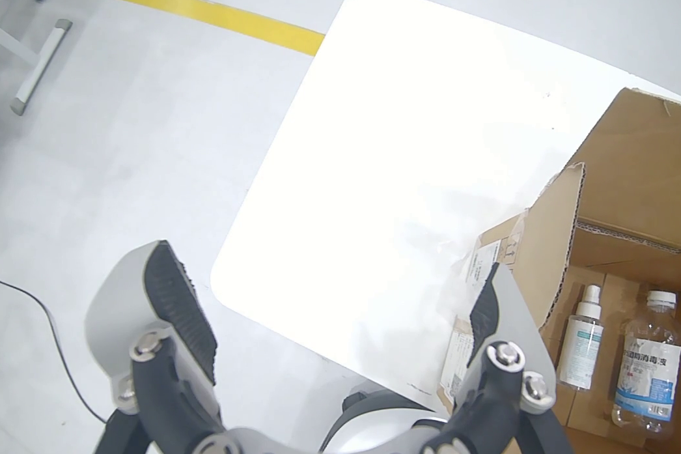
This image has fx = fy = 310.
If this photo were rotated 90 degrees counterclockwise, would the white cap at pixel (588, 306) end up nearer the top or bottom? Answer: top
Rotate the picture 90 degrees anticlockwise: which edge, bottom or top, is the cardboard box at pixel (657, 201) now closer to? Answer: top
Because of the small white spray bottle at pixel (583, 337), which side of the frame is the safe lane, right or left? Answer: left
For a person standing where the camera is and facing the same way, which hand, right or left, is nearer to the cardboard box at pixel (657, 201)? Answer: right
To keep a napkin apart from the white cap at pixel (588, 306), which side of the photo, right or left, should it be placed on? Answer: left
